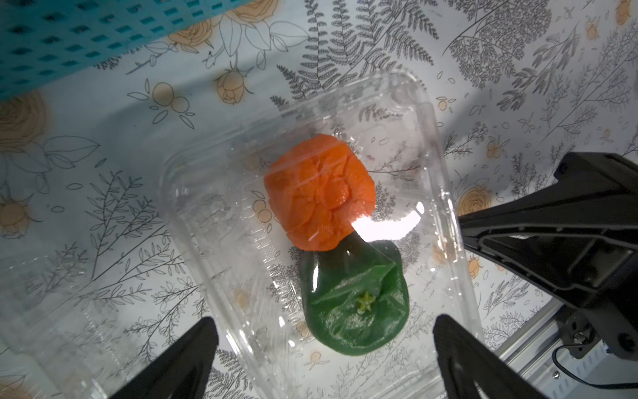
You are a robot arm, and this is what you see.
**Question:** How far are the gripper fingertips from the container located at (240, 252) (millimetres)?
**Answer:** 87

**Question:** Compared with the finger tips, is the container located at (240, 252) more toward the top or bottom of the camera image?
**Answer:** top

